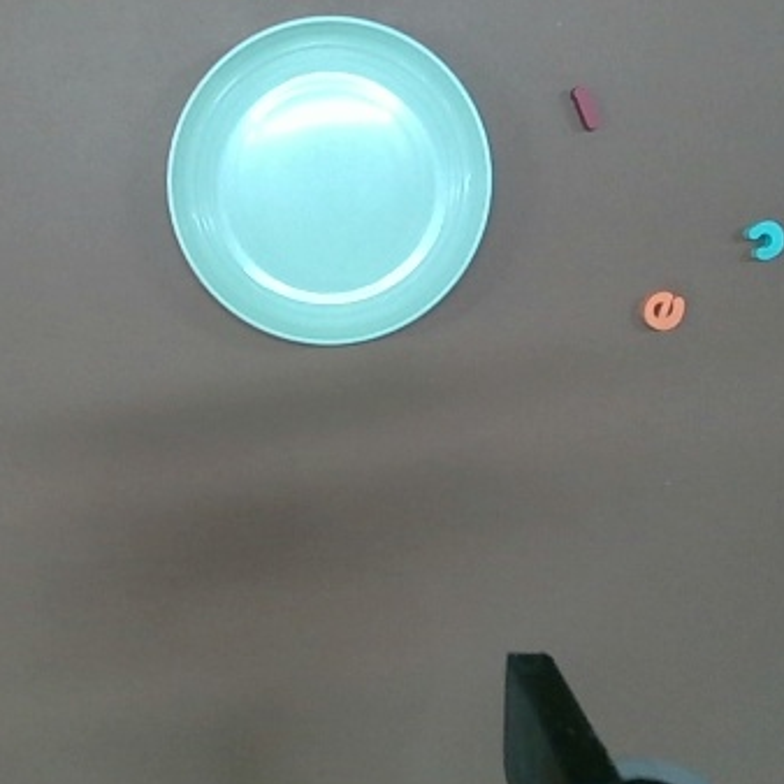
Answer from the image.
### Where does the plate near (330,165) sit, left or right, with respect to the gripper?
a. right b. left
a.

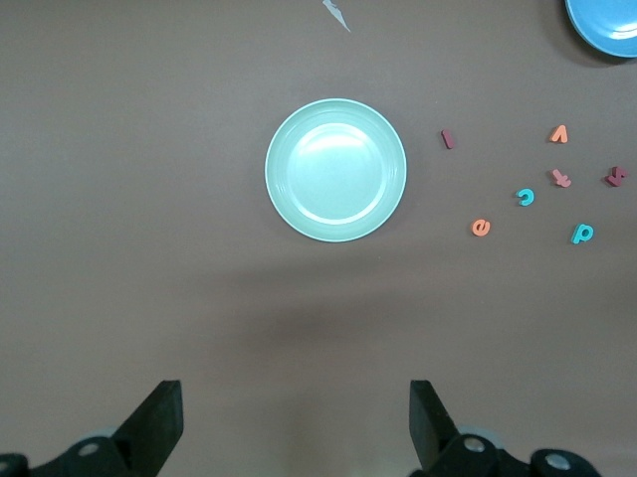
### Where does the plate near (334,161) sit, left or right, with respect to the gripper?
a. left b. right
b.

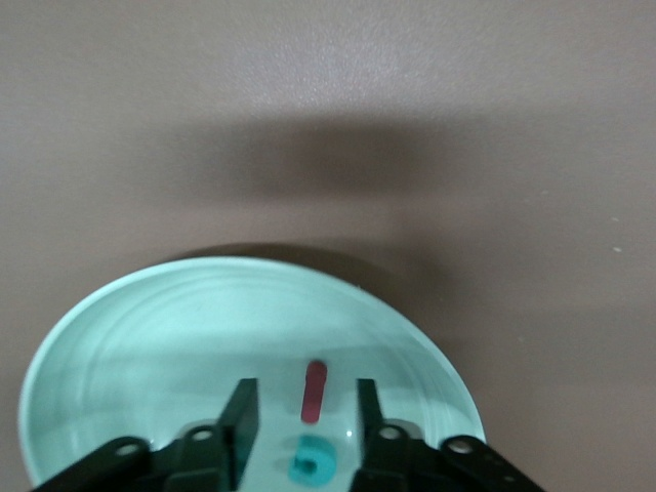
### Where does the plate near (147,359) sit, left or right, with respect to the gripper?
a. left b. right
a.

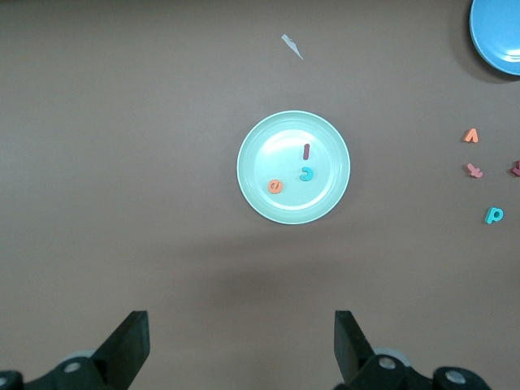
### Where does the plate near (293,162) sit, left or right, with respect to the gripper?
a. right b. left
a.

